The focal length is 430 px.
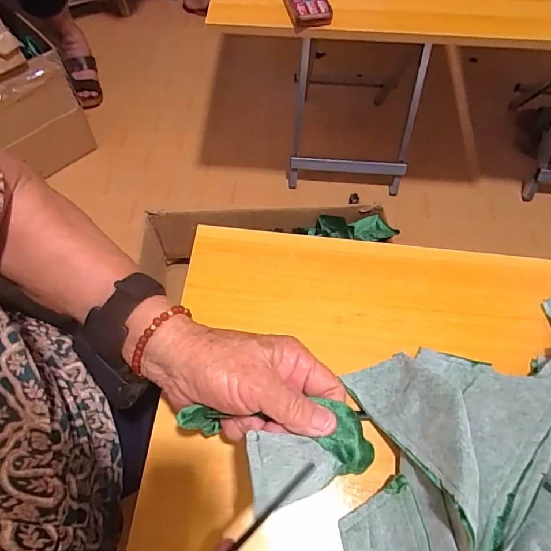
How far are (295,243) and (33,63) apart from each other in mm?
874

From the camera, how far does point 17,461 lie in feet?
0.863

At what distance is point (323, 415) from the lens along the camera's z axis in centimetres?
27.9

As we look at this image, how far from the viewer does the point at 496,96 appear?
4.340 ft

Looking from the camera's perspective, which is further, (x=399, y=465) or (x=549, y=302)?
(x=549, y=302)

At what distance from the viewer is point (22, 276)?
1.036ft

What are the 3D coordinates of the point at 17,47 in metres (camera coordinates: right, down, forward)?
(-0.547, -0.481, 0.865)

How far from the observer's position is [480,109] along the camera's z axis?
1.376 meters

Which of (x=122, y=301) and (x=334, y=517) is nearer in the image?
(x=122, y=301)

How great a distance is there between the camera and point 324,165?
1.089 metres

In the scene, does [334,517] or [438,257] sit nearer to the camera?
[334,517]

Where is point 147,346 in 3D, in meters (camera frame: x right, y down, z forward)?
(-0.088, 0.049, 0.288)

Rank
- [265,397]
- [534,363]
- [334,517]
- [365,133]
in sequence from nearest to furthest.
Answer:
1. [265,397]
2. [334,517]
3. [534,363]
4. [365,133]

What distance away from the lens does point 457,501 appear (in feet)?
0.906

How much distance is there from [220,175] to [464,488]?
1.052 metres

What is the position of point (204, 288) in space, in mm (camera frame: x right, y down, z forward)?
(-71, 12, 414)

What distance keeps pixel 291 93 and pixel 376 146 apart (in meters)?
0.321

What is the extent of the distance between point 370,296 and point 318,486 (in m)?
0.206

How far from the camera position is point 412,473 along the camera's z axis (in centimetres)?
32.9

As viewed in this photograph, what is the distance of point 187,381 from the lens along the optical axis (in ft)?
0.907

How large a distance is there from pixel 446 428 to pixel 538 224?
41.07 inches

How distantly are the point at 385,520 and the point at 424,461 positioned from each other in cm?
5.6

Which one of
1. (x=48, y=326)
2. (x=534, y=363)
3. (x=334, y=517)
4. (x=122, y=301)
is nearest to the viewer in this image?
(x=122, y=301)
